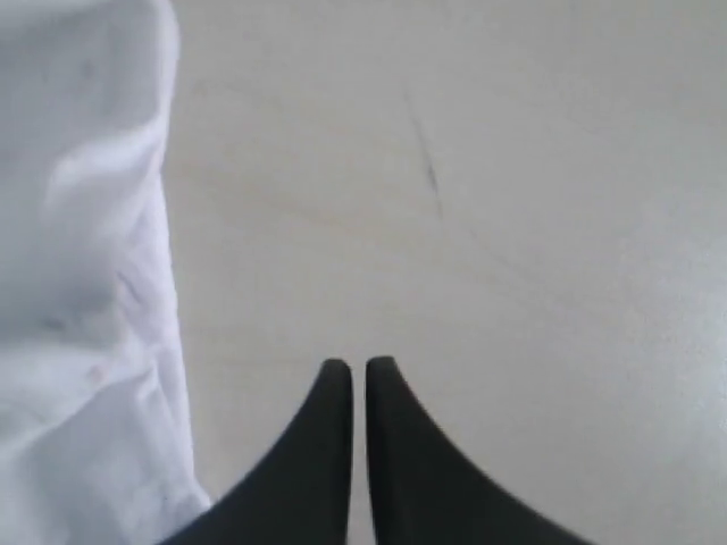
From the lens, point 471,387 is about 21.6 cm away.
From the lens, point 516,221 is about 20.2 cm away.
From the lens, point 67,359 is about 16.9 cm away.
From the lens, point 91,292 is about 16.6 cm away.
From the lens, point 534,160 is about 19.7 cm away.
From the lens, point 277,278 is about 18.5 cm away.
